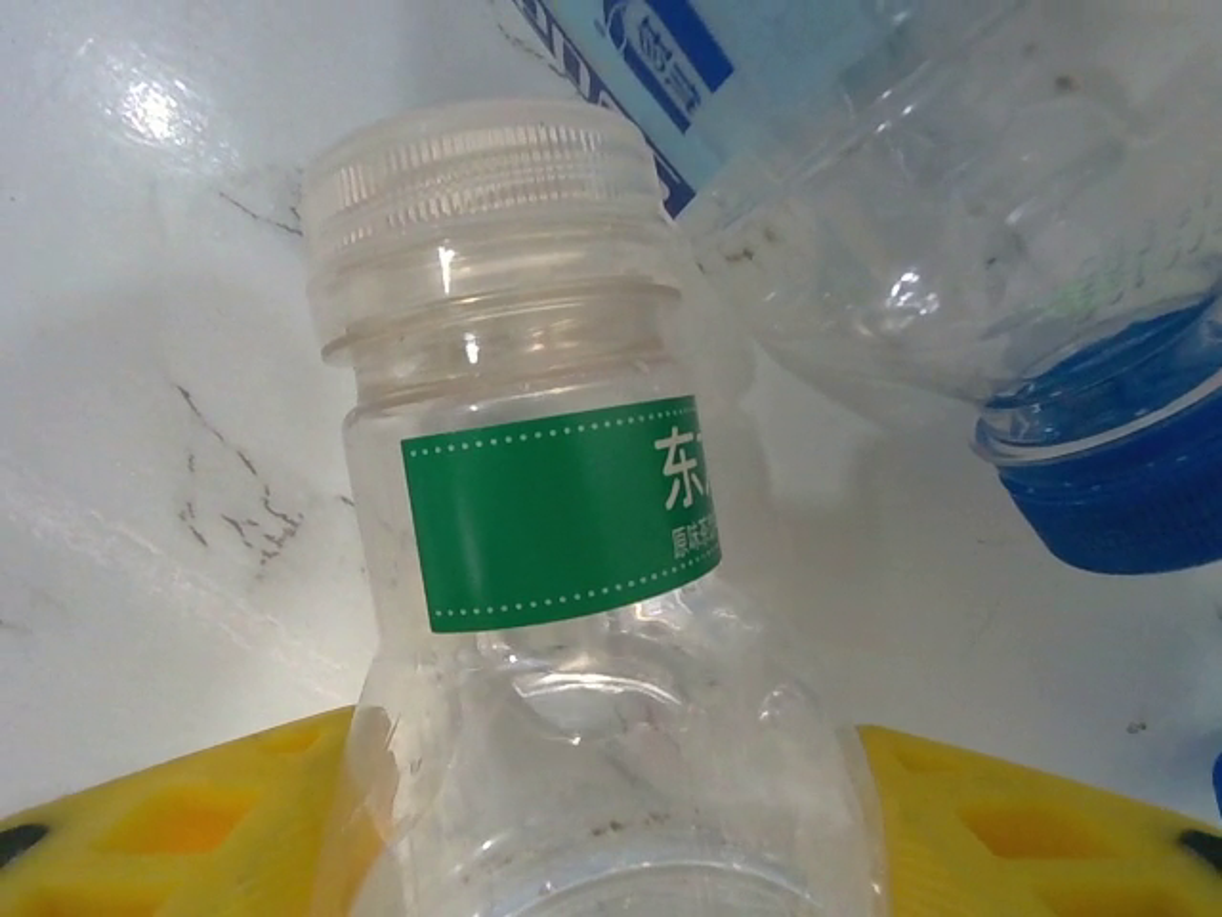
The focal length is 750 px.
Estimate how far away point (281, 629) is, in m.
0.12
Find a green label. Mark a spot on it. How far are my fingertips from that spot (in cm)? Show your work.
Where the fingertips would meet: pixel (615, 755), depth ≈ 9.3 cm
Green label: pixel (554, 535), depth ≈ 7.2 cm
Forward = object depth − fingertip depth = 7.2 − 9.3 = -2.1 cm
Right of the fingertips ≈ -0.6 cm
Down from the fingertips ≈ -2.9 cm
Distance = √(forward² + right² + down²) = √((-2.1)² + (-0.6)² + (-2.9)²) = 3.6 cm
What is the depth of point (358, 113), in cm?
10.5
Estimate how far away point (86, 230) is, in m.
0.10
